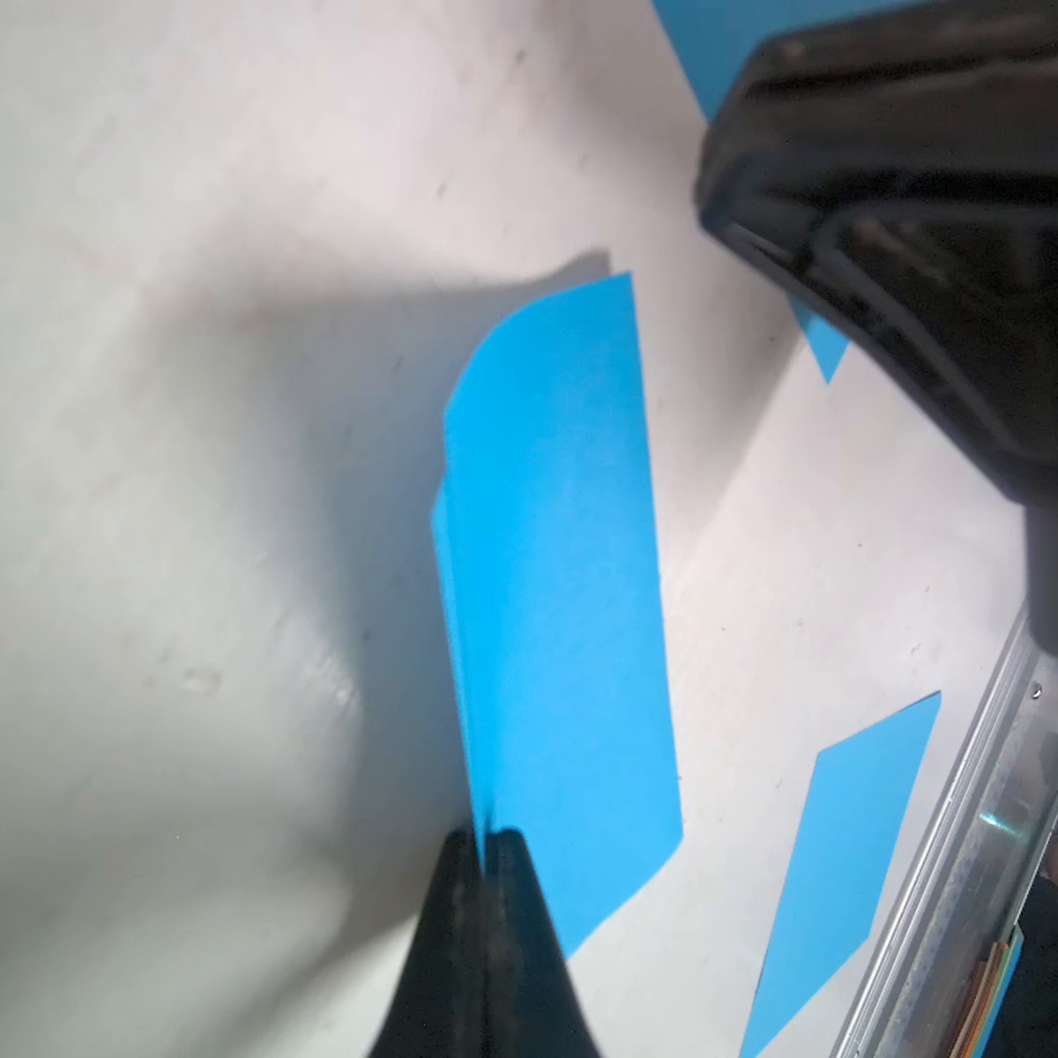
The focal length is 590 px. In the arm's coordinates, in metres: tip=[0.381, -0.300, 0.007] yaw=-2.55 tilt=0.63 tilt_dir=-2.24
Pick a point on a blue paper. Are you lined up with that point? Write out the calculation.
Blue paper: at (560, 596)
Going straight down, the gripper lands at: (482, 847)
Error right in the image ≈ 0.014 m
Error up in the image ≈ 0.039 m
Image right, in the arm's axes = (cos(yaw), sin(yaw)) = (cos(-2.55), sin(-2.55)) = (-0.830, -0.558)
Image up, in the arm's axes = (-sin(yaw), cos(yaw)) = (0.558, -0.830)
Move = error right · image right + error up · image up = 0.014 · (-0.830, -0.558) + 0.039 · (0.558, -0.830) = (0.010, -0.040) m
New position = tip + move = (0.381, -0.300) + (0.010, -0.040) = (0.391, -0.340) m
Distance to move = √(0.010² + (-0.040)²) = 0.041 m
Lined up (within 0.02 m)? 0.041 ≥ 0.02, so no
